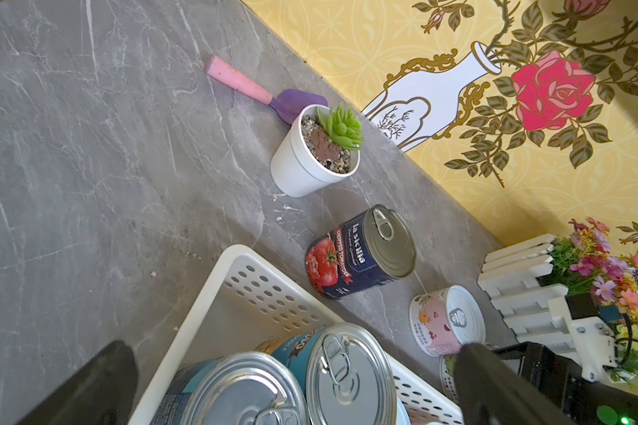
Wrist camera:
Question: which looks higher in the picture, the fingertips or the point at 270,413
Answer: The fingertips

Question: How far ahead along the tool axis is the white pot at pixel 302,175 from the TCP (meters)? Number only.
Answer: 0.288

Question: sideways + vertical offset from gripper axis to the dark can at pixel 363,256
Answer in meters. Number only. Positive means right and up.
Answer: [0.073, -0.134]

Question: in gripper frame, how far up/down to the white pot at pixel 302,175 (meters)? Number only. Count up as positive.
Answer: -0.096

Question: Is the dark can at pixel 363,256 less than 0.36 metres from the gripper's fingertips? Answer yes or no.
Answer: Yes

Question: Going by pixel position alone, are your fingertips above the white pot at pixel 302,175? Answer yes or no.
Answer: No

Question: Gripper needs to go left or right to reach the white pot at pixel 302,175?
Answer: right

